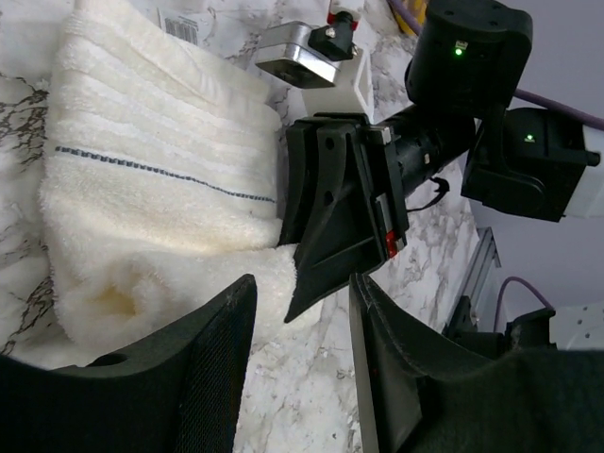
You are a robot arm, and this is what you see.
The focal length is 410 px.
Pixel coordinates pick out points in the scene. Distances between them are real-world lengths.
The vector from the spot at pixel [396, 227] to the spot at pixel [507, 21] has a length of 14 cm.
Of the spot at pixel [507, 21] and the spot at pixel [127, 47], the more distant from the viewpoint is the spot at pixel [507, 21].
Measured from the camera, the closer of the spot at pixel [195, 92] and the spot at pixel [162, 338] is the spot at pixel [162, 338].
Seen from the camera, the spot at pixel [396, 227] lies at a depth of 27 cm.
Of the spot at pixel [218, 300] and the spot at pixel [268, 237], nearest the camera position is the spot at pixel [218, 300].
Going straight from the spot at pixel [268, 237] to the spot at pixel [162, 338] covers 17 cm.
